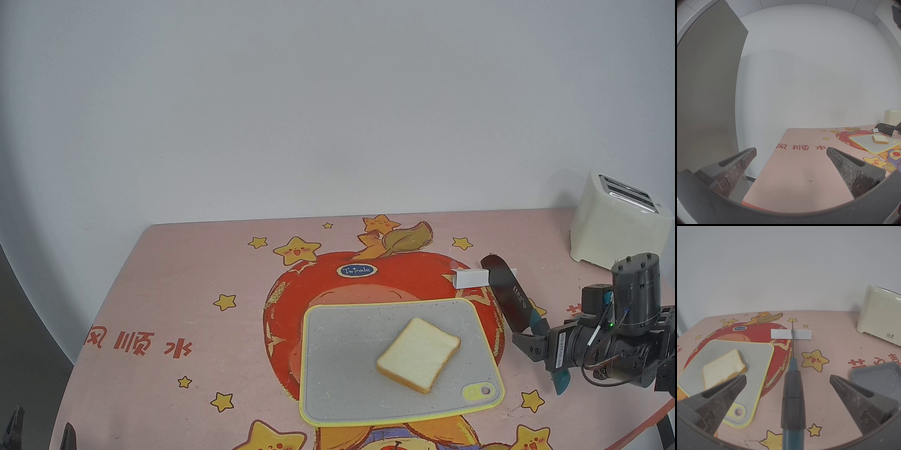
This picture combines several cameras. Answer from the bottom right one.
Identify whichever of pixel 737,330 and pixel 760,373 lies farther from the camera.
pixel 737,330
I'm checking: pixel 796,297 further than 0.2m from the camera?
yep
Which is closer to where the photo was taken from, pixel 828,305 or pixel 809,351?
pixel 809,351
